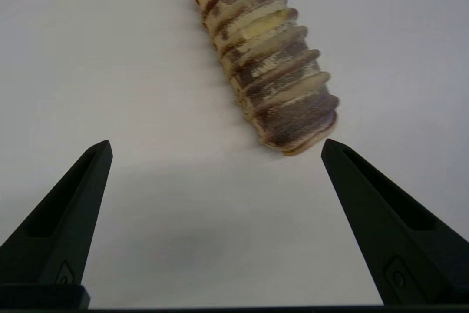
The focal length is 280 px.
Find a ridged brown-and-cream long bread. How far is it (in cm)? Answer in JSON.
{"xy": [277, 78], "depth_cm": 19.8}
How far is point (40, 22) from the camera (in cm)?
21.4
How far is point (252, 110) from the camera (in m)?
0.210
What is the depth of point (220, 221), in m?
0.229
